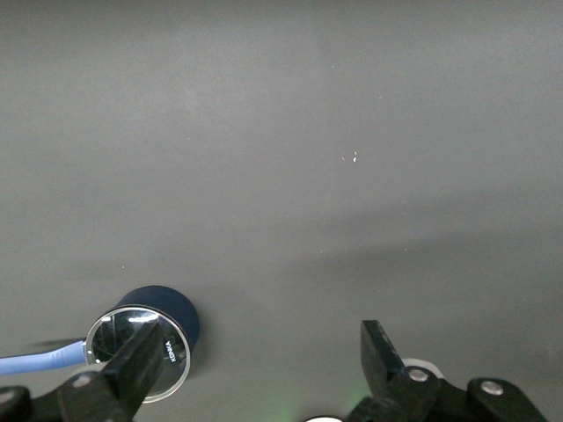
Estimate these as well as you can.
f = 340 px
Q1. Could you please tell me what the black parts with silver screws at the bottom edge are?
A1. Gripper fingers

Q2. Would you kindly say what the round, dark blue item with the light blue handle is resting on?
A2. It is resting on a plain grey surface.

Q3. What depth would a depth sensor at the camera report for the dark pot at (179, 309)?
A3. 0.59 metres

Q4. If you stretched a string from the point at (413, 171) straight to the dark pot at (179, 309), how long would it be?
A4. 0.46 metres

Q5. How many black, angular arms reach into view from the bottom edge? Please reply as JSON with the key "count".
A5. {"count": 2}

